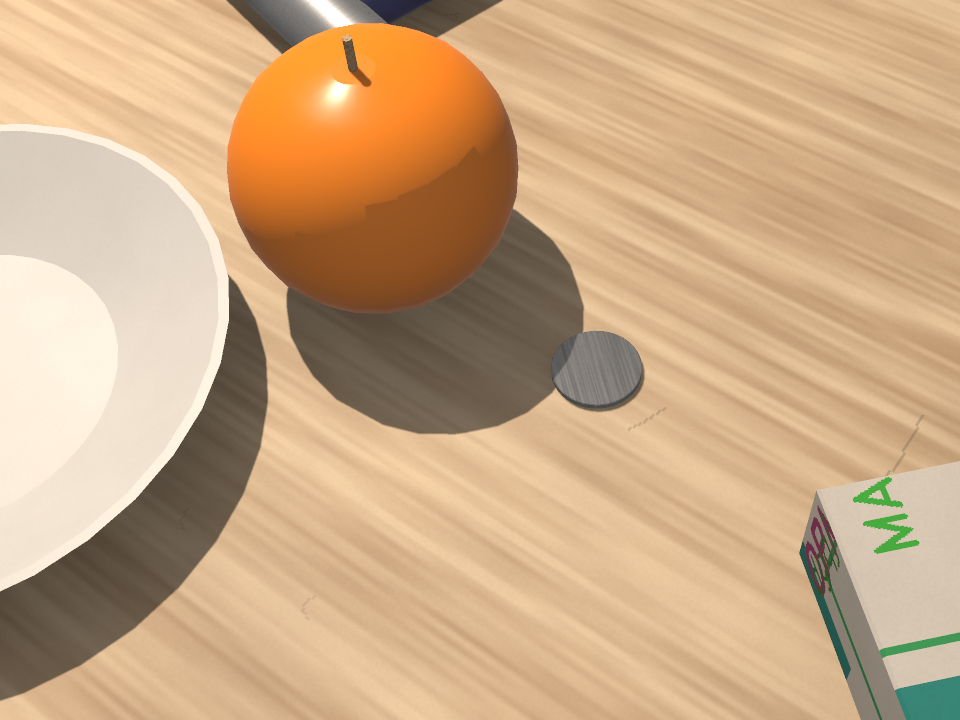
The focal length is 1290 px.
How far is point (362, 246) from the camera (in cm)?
32.9
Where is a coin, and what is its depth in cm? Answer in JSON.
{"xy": [596, 369], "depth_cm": 35.9}
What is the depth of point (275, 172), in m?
0.328
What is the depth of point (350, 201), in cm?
32.3
